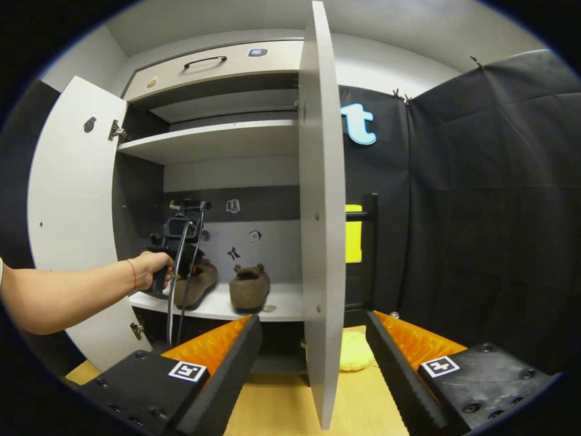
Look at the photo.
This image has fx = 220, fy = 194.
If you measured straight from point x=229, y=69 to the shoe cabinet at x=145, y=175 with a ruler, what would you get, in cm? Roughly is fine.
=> 43 cm.
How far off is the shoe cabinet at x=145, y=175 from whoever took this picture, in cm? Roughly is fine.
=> 56 cm.
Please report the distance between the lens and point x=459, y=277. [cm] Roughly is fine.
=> 67 cm.
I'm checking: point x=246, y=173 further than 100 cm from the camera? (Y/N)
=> N.
